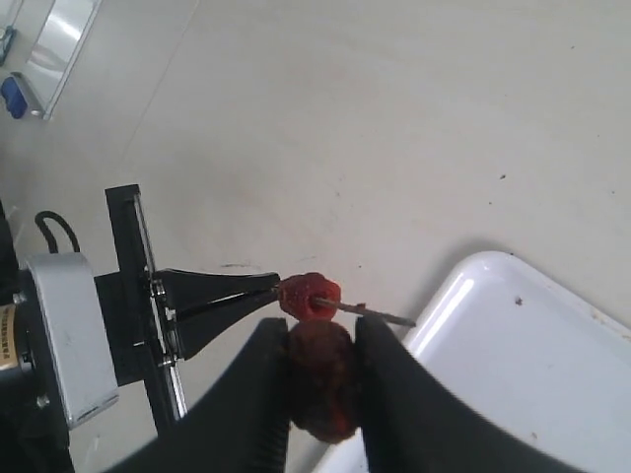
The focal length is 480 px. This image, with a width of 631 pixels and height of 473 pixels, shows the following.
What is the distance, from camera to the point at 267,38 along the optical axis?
577 millimetres

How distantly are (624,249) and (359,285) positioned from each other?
0.599 feet

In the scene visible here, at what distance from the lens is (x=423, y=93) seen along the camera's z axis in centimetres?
40.0

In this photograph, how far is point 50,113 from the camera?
1058mm

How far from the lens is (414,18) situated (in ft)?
1.409

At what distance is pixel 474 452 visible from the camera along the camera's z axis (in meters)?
0.063

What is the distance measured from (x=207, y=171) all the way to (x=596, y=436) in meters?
0.461

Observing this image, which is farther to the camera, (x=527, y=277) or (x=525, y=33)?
(x=525, y=33)

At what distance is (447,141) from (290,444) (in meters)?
0.269

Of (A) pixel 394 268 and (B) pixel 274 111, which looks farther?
(B) pixel 274 111

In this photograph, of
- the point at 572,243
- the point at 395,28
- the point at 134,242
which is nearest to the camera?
the point at 134,242

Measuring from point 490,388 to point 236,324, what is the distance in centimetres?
25.3

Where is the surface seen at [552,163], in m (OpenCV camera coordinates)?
(0.153, -0.035, 0.314)

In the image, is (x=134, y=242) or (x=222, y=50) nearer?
(x=134, y=242)

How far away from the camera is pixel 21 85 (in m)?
1.263

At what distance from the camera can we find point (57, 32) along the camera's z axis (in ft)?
3.938

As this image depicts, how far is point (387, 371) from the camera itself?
0.289 feet

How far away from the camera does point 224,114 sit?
1.947ft

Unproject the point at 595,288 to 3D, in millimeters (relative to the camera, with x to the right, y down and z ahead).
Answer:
(160, 41, 279)

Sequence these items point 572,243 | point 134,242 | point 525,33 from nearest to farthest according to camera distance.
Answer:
point 134,242 < point 572,243 < point 525,33

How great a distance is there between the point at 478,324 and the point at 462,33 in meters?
0.228

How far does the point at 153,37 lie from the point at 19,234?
49.0 cm

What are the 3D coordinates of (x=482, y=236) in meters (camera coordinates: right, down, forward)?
(0.115, 0.013, 0.332)
